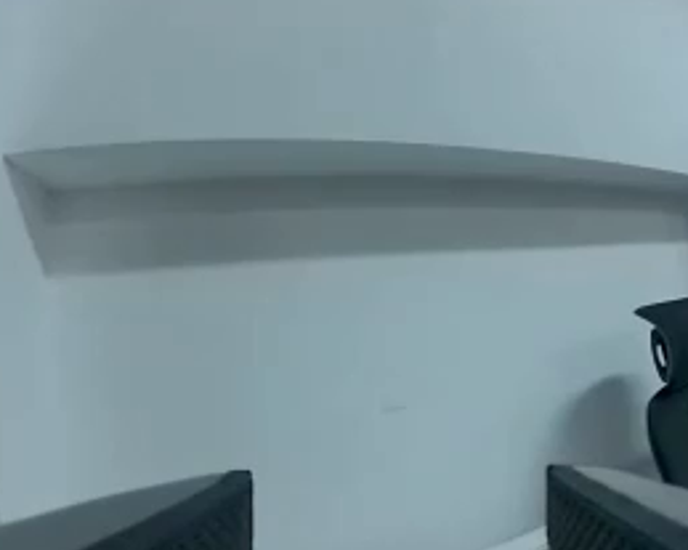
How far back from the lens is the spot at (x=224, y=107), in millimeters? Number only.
552

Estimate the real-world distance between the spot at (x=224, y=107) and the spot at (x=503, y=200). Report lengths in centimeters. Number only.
57.7

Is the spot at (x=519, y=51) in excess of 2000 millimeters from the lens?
No.

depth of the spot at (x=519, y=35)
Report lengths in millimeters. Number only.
715

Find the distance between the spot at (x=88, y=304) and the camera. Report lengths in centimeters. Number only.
61.3

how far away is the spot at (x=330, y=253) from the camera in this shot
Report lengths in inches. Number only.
27.9

